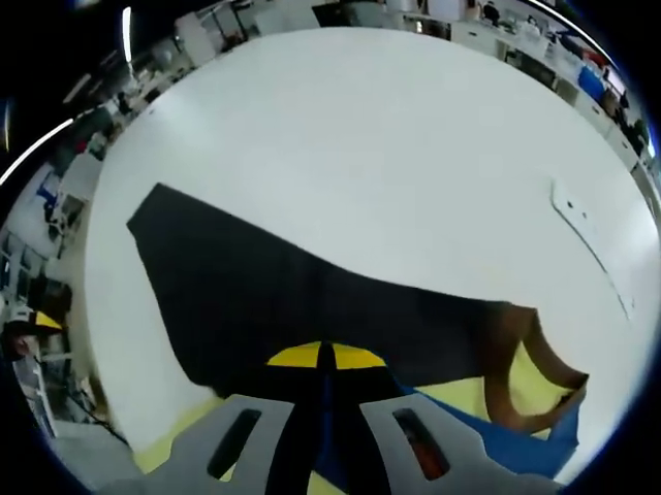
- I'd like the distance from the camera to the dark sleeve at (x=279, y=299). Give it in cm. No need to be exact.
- Depth: 15 centimeters.
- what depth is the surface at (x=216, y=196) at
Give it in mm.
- 211 millimeters or so.
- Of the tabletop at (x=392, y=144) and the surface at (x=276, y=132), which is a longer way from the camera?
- That's the surface at (x=276, y=132).
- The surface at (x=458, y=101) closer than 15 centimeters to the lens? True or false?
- false
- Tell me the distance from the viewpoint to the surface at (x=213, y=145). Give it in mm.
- Roughly 263 millimeters.
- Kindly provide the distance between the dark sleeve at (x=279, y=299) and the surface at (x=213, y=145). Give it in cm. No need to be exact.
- My estimate is 25 centimeters.
